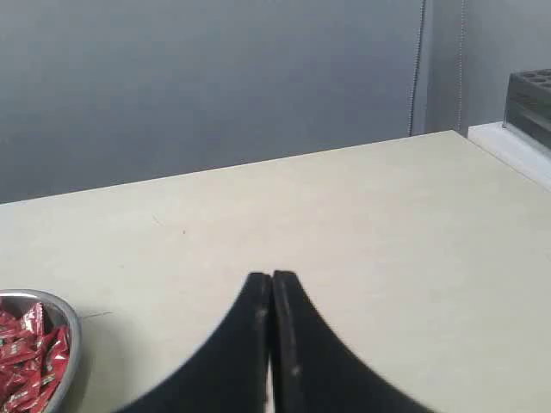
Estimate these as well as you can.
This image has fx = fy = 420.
i need the depth for the spot at [379, 360]
approximately 334 mm
The spot at [444, 112] vs the spot at [230, 322], which is nearer the lens?
the spot at [230, 322]
how far behind the spot at [120, 383], depth-wise, is the spot at [465, 240]?
approximately 107 mm
Estimate depth: the spot at [451, 368].
approximately 321 mm
How far apart, point to point, are the spot at [230, 322] and the spot at [379, 360]?
approximately 284 mm
Can you measure the spot at [102, 305] to the spot at [444, 112]?
approximately 896 mm
